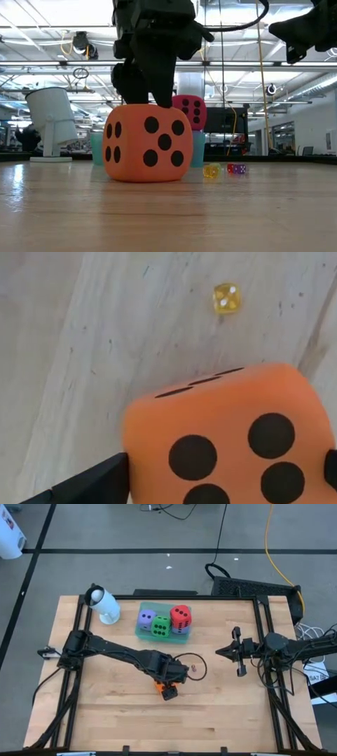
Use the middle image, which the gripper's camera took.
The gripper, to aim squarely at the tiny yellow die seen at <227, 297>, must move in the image up.
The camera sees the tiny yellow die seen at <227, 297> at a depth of 14.5 cm.
